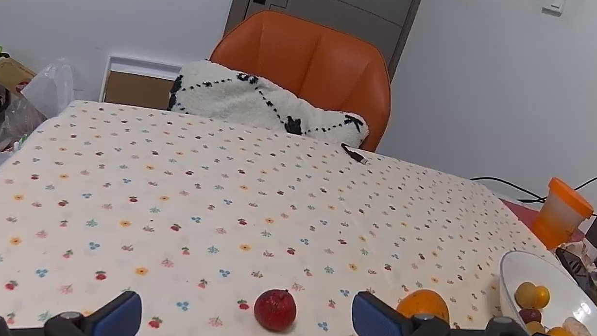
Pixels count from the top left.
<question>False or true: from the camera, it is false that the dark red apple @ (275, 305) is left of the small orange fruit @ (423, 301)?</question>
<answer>false</answer>
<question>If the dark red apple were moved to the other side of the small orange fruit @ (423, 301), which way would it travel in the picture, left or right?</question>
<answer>right</answer>
